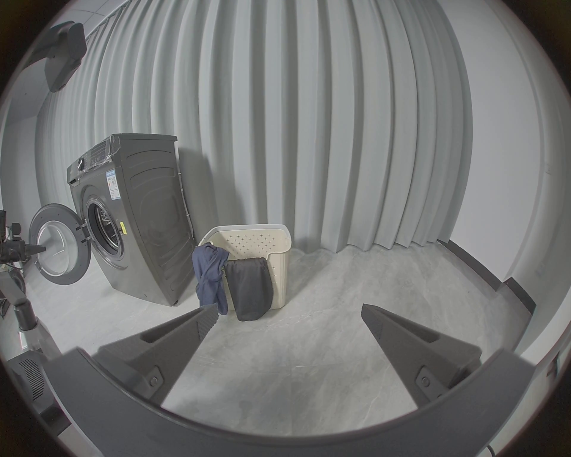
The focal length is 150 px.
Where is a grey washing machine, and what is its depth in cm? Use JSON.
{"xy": [149, 227], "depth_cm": 54.1}
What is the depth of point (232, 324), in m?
0.622
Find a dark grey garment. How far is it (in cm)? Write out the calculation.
Pixel: (248, 278)
Edges: (230, 292), (272, 285)
Span in the image = sqrt((272 - 230)^2 + (292 - 285)^2) = 43 px
Physical span: about 16.5 cm
Distance from the camera = focal length * physical span / span in the image = 150 * 16.5 / 43 = 57.6 cm
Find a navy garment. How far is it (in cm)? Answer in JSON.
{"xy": [209, 259], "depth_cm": 50.6}
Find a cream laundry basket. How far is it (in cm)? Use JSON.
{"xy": [268, 242], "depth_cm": 79.9}
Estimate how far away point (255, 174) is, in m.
0.877
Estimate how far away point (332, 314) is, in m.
0.671
